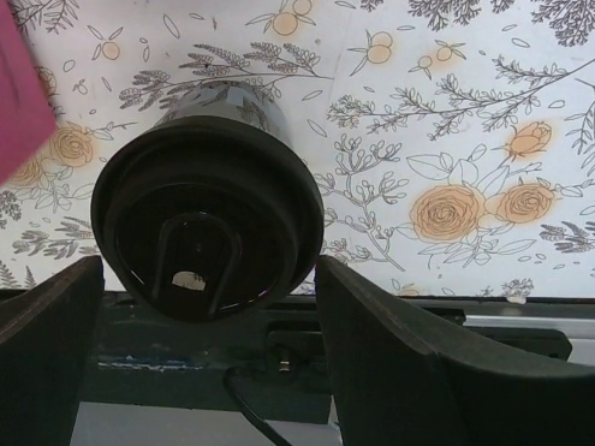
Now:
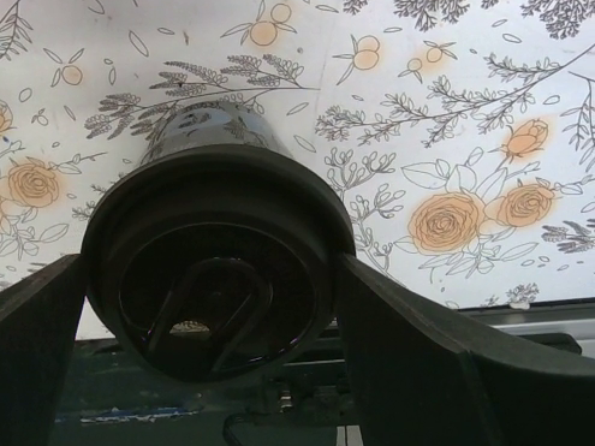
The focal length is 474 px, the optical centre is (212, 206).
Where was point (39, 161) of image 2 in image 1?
[77, 126]
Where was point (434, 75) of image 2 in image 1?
[443, 72]
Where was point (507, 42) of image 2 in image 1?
[516, 46]
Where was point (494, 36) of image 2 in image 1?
[503, 40]
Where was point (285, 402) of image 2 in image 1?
[283, 366]
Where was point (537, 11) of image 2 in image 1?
[547, 18]
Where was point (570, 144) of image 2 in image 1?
[572, 148]
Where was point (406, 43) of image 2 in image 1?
[418, 41]
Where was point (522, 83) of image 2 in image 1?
[528, 86]
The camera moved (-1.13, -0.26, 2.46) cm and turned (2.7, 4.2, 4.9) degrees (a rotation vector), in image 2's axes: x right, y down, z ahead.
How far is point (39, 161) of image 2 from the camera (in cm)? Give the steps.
In image 1: (77, 126)
Lens distortion: small
Corrected for the turn = (77, 126) rotated by (-2.7, -4.2, -4.9) degrees = (34, 161)
Shift in x = 34 - 39 = -5 px, too small to triangulate
Estimated depth ≈ 24.1 cm
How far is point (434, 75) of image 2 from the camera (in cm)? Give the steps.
In image 1: (443, 72)
Lens distortion: small
Corrected for the turn = (443, 72) rotated by (-2.7, -4.2, -4.9) degrees = (388, 83)
Shift in x = 388 - 434 = -46 px
Pixels from centre = 388 - 212 = 176 px
Depth = (focal length * move right - pixels from centre * move ahead) / shift = (474 * (-1.13) - 176 * 2.46) / (-46) = (-535.62 - 432.96) / (-46) = -968.58 / (-46) = 21.1 cm
